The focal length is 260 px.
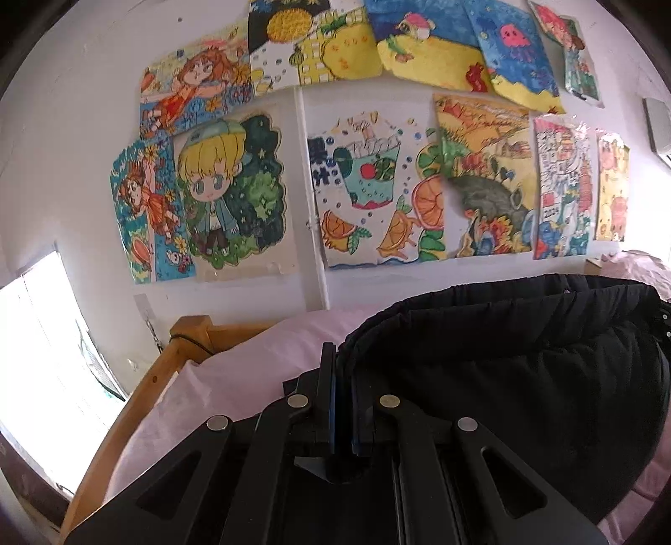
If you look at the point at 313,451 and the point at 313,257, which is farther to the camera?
the point at 313,257

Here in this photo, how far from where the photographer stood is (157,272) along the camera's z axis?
1.724 ft

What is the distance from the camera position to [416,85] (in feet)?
1.202

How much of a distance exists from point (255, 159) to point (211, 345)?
0.413m

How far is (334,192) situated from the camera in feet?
1.495

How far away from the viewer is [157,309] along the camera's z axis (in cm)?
57.2

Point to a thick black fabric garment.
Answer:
[503, 377]

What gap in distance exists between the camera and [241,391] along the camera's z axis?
31.9 cm

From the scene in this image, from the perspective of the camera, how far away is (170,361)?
443 mm

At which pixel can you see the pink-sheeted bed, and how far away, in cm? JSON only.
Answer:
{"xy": [235, 377], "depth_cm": 34.1}

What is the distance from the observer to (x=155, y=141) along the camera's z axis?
0.395 m

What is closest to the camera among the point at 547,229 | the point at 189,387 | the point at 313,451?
the point at 313,451

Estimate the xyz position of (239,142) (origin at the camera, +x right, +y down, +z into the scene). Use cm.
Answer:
(-18.8, -26.9, 41.6)

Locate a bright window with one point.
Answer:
(46, 356)

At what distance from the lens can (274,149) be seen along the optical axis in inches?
16.72

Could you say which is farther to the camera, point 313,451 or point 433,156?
point 433,156

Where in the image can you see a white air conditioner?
[659, 126]

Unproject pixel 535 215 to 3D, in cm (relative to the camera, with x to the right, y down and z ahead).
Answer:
(47.3, -16.0, 46.2)

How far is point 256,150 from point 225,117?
10.2cm

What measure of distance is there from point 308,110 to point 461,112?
0.984ft

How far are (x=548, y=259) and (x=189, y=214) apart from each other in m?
0.878
